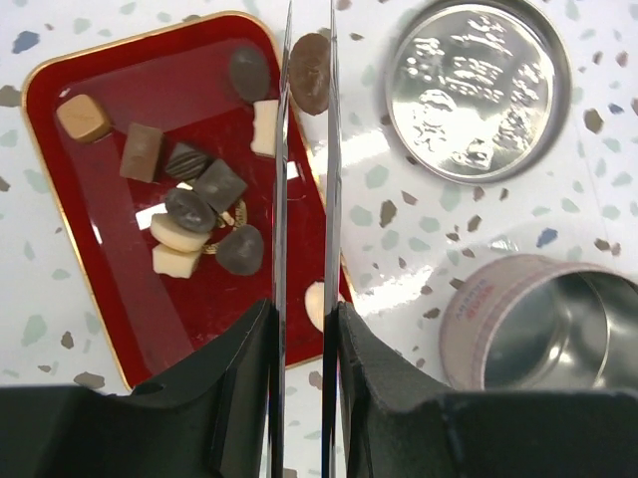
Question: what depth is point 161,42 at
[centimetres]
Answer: 25.4 cm.

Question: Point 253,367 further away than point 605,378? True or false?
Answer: False.

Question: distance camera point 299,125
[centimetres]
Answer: 26.1 cm.

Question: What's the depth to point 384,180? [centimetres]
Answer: 28.6 cm.

